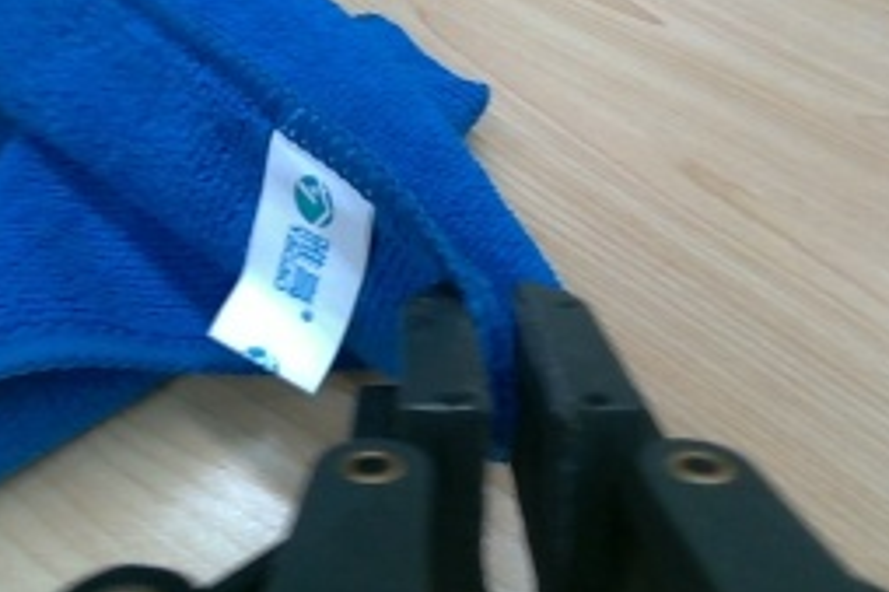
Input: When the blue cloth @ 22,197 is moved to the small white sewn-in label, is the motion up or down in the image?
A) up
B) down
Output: B) down
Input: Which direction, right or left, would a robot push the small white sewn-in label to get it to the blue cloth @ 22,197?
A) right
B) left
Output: B) left
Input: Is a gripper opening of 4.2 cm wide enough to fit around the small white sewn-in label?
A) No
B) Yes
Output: B) Yes
